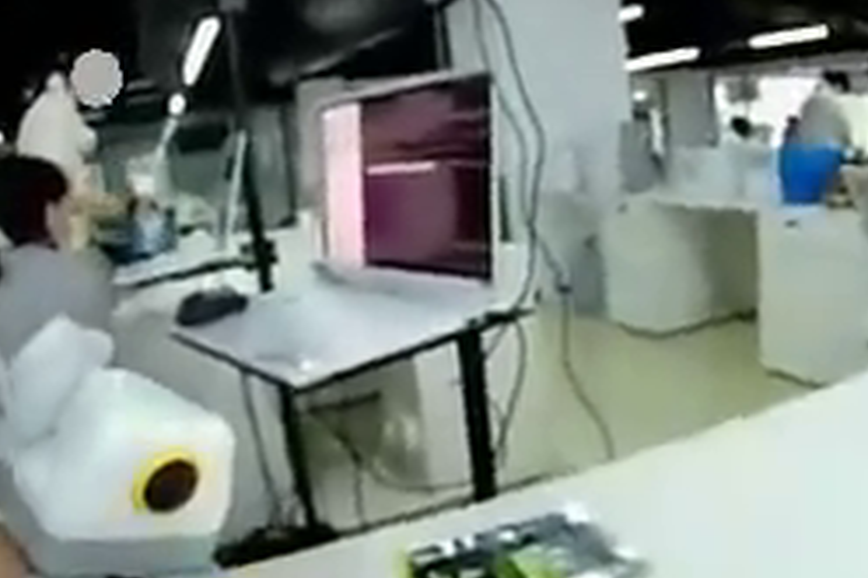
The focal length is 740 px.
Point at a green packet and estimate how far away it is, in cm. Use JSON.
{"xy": [481, 576], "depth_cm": 50.1}
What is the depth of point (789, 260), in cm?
274.9
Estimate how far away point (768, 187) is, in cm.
294.5
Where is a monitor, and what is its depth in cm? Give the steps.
Position in the image: (411, 145)
Edge pixels: (405, 87), (410, 272)
Apparent size = √((410 - 405)² + (272 - 87)²) = 185 px
Actual size ≈ 21.6 cm
Depth = focal length · actual size / apparent size = 740 · 21.6 / 185 = 86.4 cm
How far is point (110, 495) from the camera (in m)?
0.216
